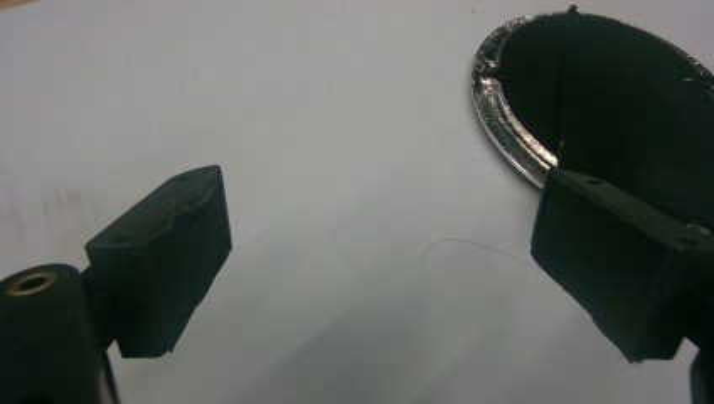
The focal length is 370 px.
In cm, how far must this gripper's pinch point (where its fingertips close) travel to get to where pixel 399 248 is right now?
3.1

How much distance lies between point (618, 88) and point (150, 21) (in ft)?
1.015

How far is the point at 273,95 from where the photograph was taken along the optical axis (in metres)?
0.203

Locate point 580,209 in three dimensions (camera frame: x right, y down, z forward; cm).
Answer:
(4.9, 0.2, 8.0)

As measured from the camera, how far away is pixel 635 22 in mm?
244

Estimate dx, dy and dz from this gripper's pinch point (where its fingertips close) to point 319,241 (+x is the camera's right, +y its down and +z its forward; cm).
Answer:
(-2.5, 0.9, 3.1)

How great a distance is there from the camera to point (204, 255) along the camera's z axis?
0.273ft

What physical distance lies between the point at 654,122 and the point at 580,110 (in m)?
0.033

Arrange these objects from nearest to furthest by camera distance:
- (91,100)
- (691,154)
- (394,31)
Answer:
(691,154) → (91,100) → (394,31)

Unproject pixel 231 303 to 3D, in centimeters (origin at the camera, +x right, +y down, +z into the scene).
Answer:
(-4.4, 3.6, 12.8)

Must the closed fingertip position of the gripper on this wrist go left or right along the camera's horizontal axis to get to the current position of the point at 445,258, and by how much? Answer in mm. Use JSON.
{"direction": "right", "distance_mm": 23}

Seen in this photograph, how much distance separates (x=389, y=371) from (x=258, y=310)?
49mm

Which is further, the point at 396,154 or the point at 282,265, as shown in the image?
the point at 396,154

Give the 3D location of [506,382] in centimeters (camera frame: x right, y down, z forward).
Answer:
(4.6, 5.6, 11.1)

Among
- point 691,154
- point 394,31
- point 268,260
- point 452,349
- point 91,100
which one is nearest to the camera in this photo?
point 452,349

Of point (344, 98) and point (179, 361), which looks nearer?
point (179, 361)

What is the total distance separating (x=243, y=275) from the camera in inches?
5.32

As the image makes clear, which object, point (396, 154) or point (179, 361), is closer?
point (179, 361)

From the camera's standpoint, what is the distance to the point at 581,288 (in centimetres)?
8.0

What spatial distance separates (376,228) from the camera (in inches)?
5.76

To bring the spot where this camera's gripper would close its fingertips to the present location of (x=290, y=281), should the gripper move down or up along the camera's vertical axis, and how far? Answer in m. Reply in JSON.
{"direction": "down", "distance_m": 0.023}

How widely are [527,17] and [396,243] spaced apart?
0.653 ft

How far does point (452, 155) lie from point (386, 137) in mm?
33

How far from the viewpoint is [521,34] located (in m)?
0.228

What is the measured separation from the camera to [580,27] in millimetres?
231

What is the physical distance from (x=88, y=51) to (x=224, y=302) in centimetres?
21.8

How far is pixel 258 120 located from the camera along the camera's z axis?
18.9 cm
